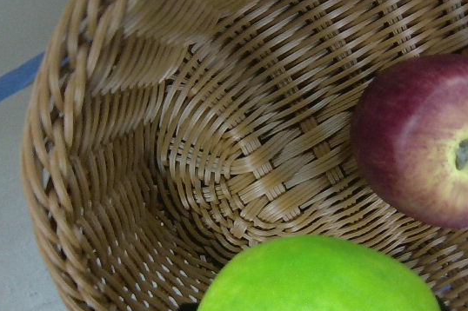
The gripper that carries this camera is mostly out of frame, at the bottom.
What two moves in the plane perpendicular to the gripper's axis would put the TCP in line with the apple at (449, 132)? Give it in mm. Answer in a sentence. The sideways and vertical offset from the gripper's axis to the apple at (449, 132) is 56 mm right and 70 mm up.
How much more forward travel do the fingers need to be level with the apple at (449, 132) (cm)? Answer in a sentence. Ignoring sideways offset, the apple at (449, 132) is ahead of the fingertips along the gripper's axis by 0.6 cm.
